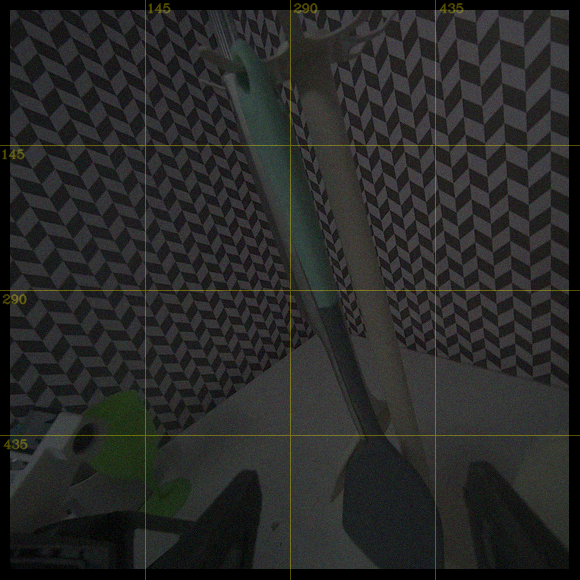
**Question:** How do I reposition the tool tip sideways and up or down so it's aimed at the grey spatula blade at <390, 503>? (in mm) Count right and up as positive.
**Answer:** [32, -124]

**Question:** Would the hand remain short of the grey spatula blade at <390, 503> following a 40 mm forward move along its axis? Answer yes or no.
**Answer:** Yes

